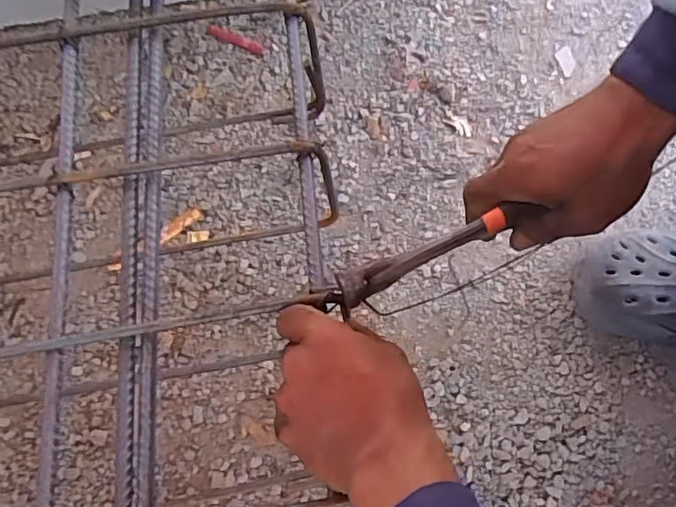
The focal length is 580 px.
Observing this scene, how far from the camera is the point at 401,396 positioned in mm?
308

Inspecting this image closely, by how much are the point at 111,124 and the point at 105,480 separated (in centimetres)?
38.2

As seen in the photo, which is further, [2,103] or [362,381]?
[2,103]

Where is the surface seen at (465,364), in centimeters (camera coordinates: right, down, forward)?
(12.0, 10.5, 52.2)

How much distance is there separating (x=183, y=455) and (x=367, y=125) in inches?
15.19

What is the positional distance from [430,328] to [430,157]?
19.0 centimetres

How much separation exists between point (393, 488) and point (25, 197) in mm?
549

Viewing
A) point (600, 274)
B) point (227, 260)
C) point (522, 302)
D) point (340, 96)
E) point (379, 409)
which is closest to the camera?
point (379, 409)

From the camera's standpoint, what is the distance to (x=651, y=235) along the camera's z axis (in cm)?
50.4

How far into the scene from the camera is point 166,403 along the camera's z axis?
547 mm

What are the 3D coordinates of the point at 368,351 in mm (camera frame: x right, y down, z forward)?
(18, 56, 326)

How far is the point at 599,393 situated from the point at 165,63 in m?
0.589

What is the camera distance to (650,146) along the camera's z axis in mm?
314

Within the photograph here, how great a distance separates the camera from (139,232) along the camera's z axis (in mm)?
618

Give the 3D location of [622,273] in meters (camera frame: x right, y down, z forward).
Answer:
(0.251, 0.017, 0.483)

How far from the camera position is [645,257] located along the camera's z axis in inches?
19.36

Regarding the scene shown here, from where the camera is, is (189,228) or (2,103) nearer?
(189,228)

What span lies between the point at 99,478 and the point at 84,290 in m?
0.189

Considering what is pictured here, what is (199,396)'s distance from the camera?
1.790 ft

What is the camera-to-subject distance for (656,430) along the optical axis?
0.475 metres

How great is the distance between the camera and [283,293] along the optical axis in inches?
22.76

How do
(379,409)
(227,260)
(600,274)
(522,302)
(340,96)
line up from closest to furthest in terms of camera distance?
(379,409), (600,274), (522,302), (227,260), (340,96)

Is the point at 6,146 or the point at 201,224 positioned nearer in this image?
the point at 201,224
